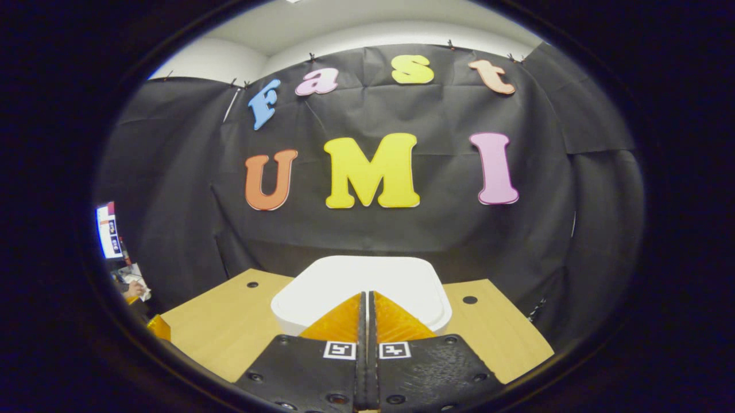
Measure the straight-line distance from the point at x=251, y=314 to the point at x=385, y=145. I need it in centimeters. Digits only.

83.3

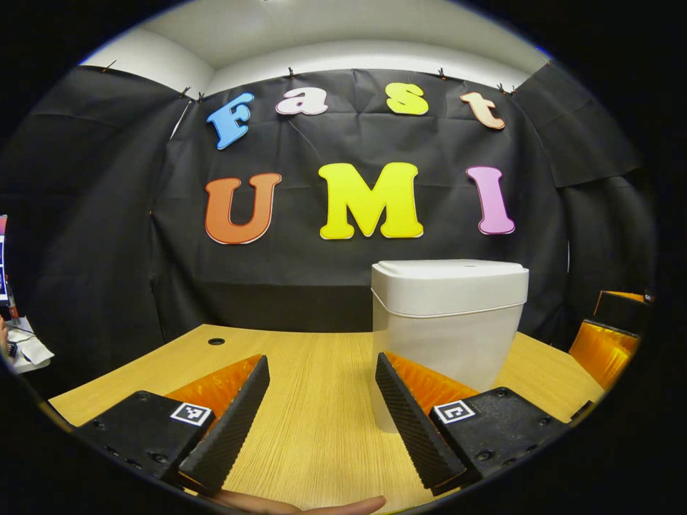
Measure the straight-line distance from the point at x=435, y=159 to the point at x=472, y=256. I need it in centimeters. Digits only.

40.8

